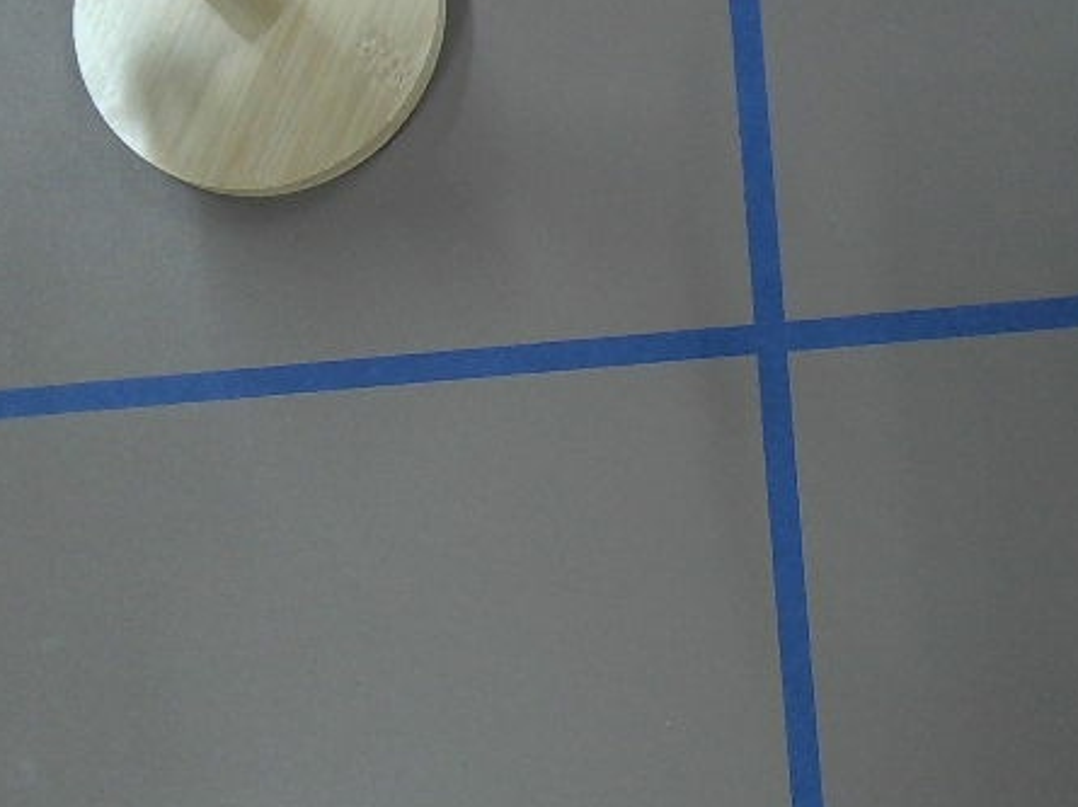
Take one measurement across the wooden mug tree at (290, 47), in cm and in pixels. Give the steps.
Physical size ≈ 12.6 cm
Edges: (76, 47), (439, 47)
Size in the image = 439 − 76 = 363 px
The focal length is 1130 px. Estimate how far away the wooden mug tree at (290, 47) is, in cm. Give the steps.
Depth = focal length × physical size ÷ size in the image = 1130 × 12.6 ÷ 363 = 39.2 cm
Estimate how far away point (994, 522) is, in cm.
36.3
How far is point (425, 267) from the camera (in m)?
0.382
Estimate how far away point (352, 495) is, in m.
0.382
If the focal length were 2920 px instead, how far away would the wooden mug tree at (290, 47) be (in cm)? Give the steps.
Depth = focal length × physical size ÷ size in the image = 2920 × 12.6 ÷ 363 = 101.4 cm
